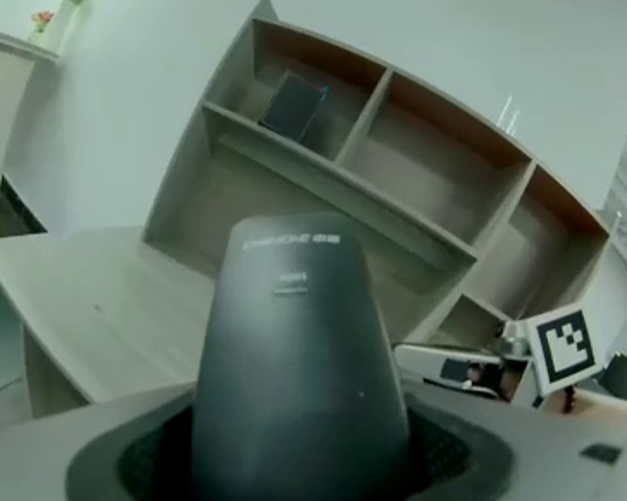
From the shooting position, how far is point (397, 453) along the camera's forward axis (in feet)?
0.21

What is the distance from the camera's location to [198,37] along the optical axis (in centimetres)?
59.2

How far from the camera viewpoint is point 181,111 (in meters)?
0.63

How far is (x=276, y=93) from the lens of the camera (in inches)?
17.06

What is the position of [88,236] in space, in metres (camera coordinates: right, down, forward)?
(-0.450, -0.030, 0.420)

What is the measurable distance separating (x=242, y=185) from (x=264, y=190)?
0.06 meters

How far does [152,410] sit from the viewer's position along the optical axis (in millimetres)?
68

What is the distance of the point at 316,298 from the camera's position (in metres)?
0.10

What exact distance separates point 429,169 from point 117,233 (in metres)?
0.70

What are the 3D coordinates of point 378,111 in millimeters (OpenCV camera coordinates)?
(134, -285, 491)

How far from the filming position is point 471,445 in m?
0.06

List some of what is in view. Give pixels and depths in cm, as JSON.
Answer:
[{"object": "telephone", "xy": [457, 369], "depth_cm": 21.8}]

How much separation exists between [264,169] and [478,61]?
58.3 cm

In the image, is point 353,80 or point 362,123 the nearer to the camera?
point 362,123

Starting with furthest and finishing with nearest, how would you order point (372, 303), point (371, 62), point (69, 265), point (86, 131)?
1. point (86, 131)
2. point (371, 62)
3. point (69, 265)
4. point (372, 303)

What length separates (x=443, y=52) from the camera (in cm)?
50.1

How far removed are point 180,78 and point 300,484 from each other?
883 mm

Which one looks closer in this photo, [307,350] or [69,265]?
[307,350]
